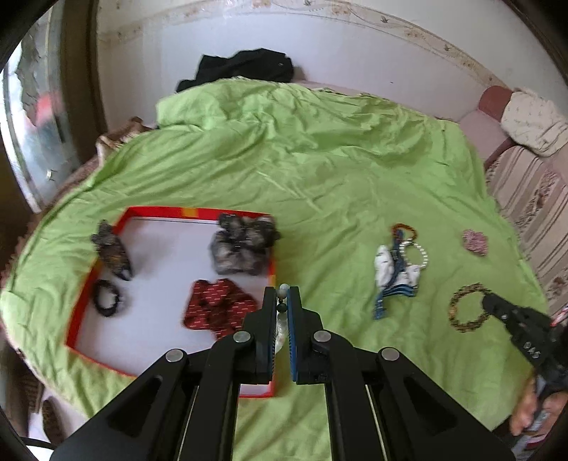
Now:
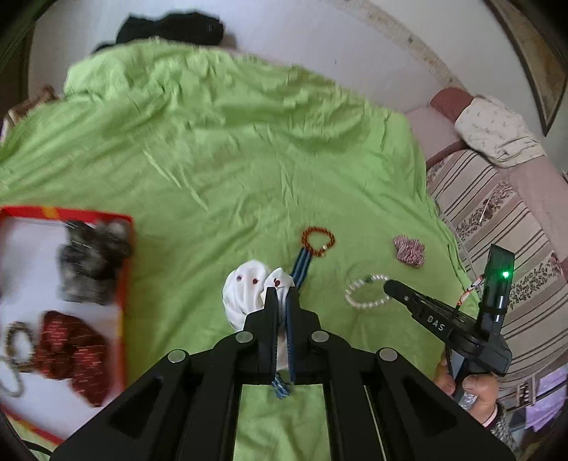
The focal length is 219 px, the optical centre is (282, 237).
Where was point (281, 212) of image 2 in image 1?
[376, 214]
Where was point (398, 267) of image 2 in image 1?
[467, 254]
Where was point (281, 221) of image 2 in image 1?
[377, 221]
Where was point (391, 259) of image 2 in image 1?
[461, 248]
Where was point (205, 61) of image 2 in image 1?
[290, 95]
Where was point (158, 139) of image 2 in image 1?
[265, 161]
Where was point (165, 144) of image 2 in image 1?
[272, 165]
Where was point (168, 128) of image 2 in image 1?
[271, 153]
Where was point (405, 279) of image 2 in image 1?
[473, 265]
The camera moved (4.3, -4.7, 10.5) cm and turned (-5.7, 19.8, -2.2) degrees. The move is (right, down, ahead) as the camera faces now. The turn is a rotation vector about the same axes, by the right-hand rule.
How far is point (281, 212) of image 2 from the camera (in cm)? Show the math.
Match in image 1: (376, 214)
Lens distortion: too large to triangulate
Estimated depth ≈ 35.5 cm
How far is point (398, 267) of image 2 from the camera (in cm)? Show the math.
Match in image 1: (467, 254)
Lens distortion: too large to triangulate
Estimated depth ≈ 38.1 cm
